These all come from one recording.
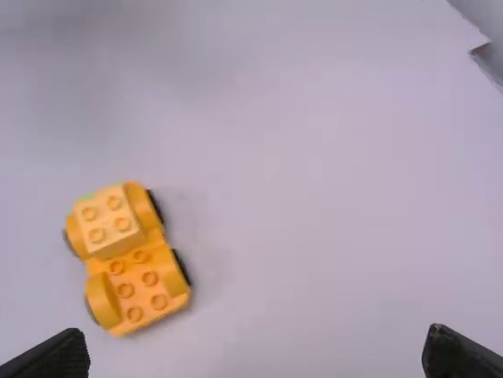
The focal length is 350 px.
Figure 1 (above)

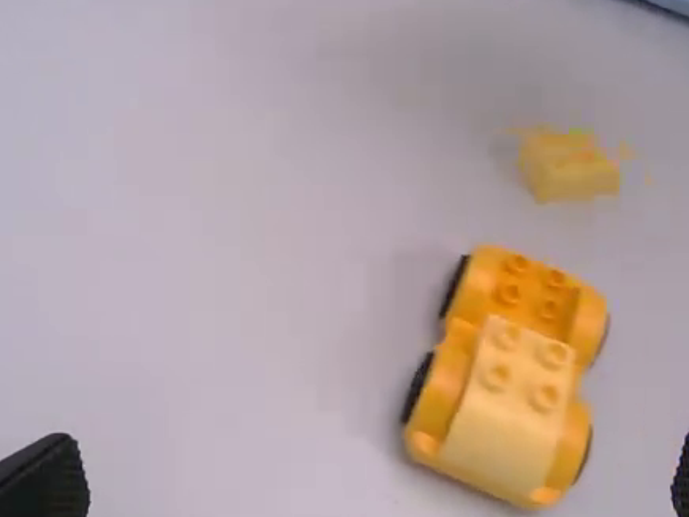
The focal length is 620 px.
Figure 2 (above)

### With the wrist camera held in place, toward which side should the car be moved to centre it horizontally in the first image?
right

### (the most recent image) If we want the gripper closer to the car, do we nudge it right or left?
right

